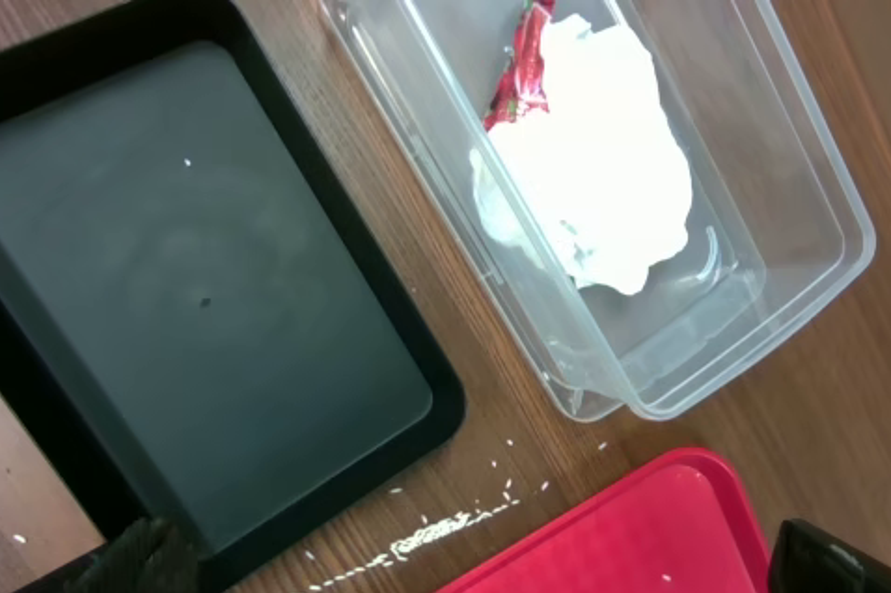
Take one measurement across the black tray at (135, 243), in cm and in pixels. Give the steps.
Physical span ~ 27.7 cm
Edges: (12, 49), (326, 520)
Span in pixels = sqrt((326 - 12)**2 + (520 - 49)**2) = 566 px
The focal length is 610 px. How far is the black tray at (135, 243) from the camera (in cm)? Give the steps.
Depth = focal length * physical span / span in pixels = 610 * 27.7 / 566 = 29.9 cm
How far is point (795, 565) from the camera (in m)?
0.088
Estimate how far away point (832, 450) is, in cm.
46.4
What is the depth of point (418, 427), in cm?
36.5
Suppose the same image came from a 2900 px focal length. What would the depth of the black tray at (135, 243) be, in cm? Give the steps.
Depth = focal length * physical span / span in pixels = 2900 * 27.7 / 566 = 141.9 cm
